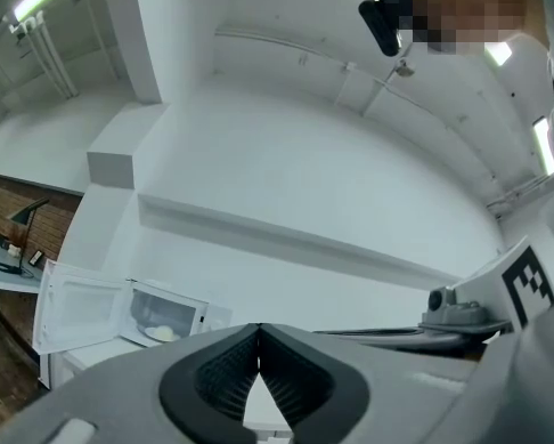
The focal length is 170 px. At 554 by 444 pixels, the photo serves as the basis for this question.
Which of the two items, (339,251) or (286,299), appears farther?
(339,251)

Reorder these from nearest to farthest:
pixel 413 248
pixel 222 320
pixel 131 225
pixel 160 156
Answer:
1. pixel 222 320
2. pixel 131 225
3. pixel 160 156
4. pixel 413 248

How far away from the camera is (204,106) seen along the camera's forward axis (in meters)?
1.266

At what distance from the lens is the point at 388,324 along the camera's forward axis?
1.013 meters

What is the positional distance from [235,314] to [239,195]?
0.676 metres

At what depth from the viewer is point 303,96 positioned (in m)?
1.622

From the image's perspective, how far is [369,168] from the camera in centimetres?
136.6

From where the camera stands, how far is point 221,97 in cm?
136.0

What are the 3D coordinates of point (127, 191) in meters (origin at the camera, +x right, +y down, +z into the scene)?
(-0.870, -0.205, 0.803)

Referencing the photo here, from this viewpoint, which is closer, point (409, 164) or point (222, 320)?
point (222, 320)

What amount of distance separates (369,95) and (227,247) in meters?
2.042

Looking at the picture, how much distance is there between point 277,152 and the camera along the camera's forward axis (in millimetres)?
1187

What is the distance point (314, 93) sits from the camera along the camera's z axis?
1655mm

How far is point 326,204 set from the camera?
1.084 metres

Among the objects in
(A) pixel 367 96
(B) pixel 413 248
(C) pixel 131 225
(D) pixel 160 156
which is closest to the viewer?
(C) pixel 131 225

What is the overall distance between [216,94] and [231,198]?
1175 mm

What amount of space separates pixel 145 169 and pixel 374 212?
1540mm

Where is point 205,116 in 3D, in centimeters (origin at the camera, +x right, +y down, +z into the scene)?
(-54.6, -84.9, 121.1)

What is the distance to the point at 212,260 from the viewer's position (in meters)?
0.942

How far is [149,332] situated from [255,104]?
1.767 metres

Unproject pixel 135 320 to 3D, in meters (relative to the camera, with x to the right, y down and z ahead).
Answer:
(-0.630, 0.426, 0.544)

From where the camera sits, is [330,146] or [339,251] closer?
[339,251]

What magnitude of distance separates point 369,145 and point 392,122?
0.680 m
